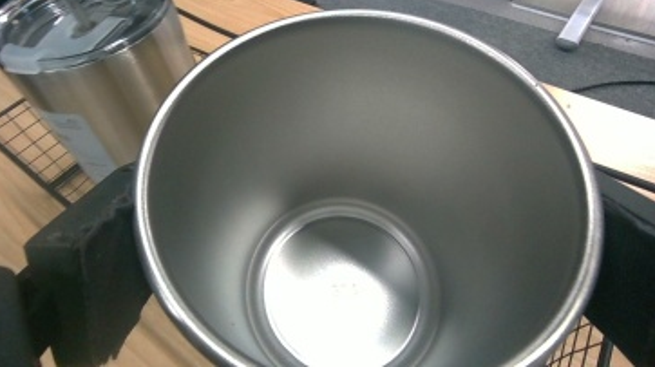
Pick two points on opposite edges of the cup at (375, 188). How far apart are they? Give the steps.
Real span: about 7.9 cm
Edge pixels: (136, 188), (596, 188)
Span in the image = 596 - 136 = 460 px
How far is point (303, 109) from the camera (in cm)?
9.8
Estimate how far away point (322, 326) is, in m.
0.100
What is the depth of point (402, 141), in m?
0.101
